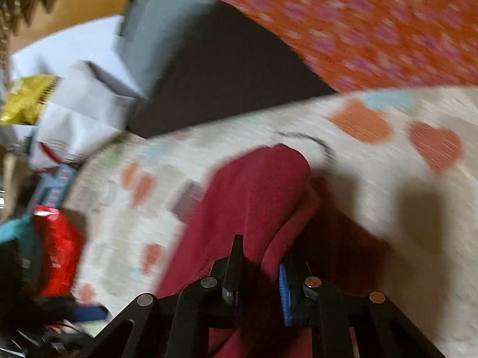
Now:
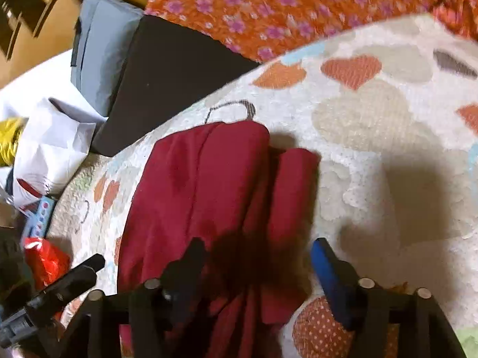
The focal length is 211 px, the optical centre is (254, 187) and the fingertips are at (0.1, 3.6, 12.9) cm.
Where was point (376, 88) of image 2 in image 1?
[455, 180]
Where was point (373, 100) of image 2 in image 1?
[449, 194]
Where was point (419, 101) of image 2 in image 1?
out of view
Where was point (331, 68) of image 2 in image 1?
[416, 136]
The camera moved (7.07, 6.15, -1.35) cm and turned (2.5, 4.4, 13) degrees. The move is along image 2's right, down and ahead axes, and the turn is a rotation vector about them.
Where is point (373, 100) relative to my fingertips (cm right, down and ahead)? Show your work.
Match in image 1: (449, 194)
Lens distortion: too large to triangulate
Depth by eye ~ 18.6 cm
Right of the camera ~ 12.8 cm
Down from the camera ~ -9.3 cm
Offset = (right, down, depth) - fingertips = (12.8, -9.3, 18.6) - (0.1, 3.6, 12.9) = (12.7, -12.9, 5.7) cm
Between the fingers? no
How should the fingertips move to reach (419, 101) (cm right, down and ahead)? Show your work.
Match in image 1: out of view, so can't triangulate
Depth by eye ~ 15.9 cm
Right of the camera ~ 17.5 cm
Down from the camera ~ -9.2 cm
Offset = (right, down, depth) - fingertips = (17.5, -9.2, 15.9) - (0.1, 3.6, 12.9) = (17.4, -12.8, 3.0) cm
Between the fingers? no
